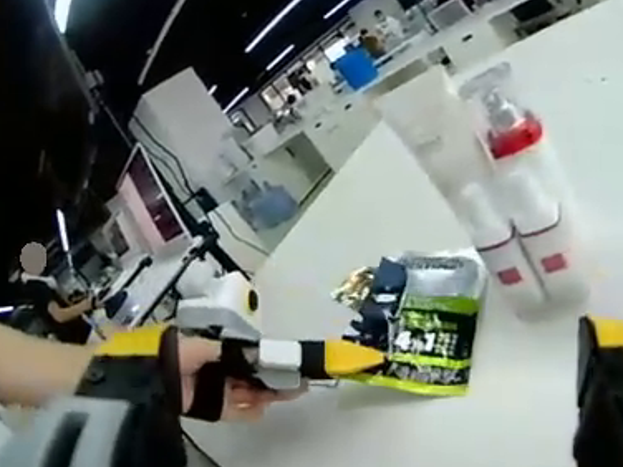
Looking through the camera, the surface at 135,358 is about 9.0 centimeters away.
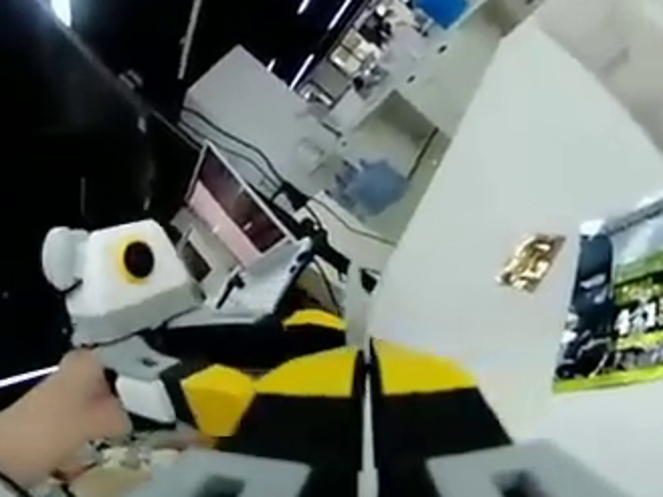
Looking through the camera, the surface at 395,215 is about 350.3 centimeters away.
